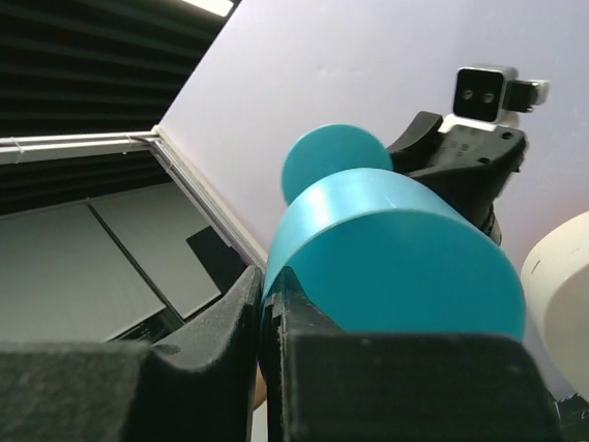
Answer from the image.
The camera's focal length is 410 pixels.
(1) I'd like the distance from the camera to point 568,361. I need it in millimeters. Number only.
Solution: 492
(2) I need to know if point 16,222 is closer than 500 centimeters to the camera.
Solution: yes
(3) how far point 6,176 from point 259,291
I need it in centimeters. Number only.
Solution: 300.1
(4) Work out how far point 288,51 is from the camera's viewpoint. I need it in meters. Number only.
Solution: 0.799
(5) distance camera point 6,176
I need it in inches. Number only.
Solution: 99.0
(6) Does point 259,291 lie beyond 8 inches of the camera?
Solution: no
